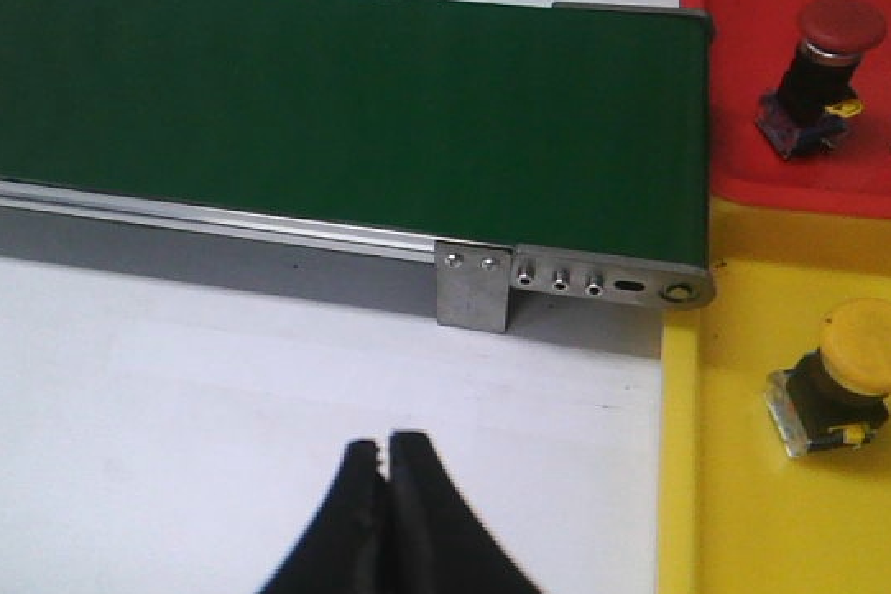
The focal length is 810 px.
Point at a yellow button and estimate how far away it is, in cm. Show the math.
Location: (865, 334)
Edges: (865, 298), (865, 394)
Size in the image = 394 - 298 = 96 px
True size: about 3.6 cm
Depth = focal length * true size / size in the image = 810 * 3.6 / 96 = 30.4 cm
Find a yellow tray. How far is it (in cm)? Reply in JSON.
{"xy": [784, 553], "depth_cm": 32.7}
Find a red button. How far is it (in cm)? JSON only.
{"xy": [839, 25], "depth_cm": 37.7}
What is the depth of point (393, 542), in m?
0.090
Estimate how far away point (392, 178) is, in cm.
36.1
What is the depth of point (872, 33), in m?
0.373
